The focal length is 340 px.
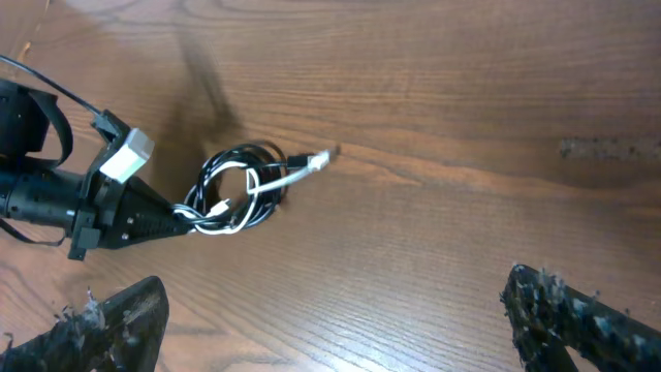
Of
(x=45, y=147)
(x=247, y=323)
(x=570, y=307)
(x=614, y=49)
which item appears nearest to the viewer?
(x=570, y=307)

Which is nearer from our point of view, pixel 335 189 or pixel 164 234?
pixel 335 189

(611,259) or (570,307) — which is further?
(611,259)

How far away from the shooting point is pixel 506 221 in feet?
0.846

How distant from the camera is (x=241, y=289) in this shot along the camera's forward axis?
34.7cm

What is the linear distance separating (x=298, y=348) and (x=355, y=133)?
210mm

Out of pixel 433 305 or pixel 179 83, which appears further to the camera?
pixel 179 83

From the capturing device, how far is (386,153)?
12.47 inches

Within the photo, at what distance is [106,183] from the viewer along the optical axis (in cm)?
31.0

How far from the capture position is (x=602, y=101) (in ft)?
0.824

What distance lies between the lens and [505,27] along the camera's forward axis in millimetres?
300

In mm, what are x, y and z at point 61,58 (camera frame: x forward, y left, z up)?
(693, 555, 263)

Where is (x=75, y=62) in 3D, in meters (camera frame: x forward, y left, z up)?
(0.656, 0.497, 0.241)

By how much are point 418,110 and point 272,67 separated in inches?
7.80

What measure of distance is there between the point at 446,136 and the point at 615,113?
0.119m

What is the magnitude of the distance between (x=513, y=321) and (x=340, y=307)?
0.220 m

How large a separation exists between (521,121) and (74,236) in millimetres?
405

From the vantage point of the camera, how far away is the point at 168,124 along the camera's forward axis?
0.473 meters

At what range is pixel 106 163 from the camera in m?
0.301

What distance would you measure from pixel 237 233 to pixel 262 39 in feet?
0.826

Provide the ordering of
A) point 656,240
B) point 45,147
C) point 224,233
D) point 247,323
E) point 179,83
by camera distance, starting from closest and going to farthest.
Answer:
point 656,240, point 247,323, point 224,233, point 179,83, point 45,147

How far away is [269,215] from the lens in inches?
13.93

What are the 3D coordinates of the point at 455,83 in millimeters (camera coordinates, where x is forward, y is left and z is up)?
(306, -118, 93)
